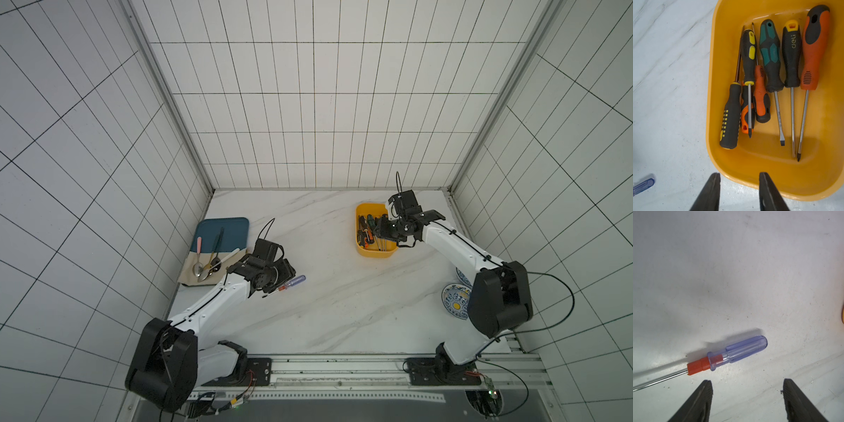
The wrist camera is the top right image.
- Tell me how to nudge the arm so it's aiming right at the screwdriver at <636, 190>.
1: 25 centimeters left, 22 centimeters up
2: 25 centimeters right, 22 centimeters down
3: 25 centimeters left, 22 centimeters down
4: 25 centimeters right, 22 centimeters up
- 3
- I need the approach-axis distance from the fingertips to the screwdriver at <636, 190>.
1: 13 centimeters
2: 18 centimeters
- 1
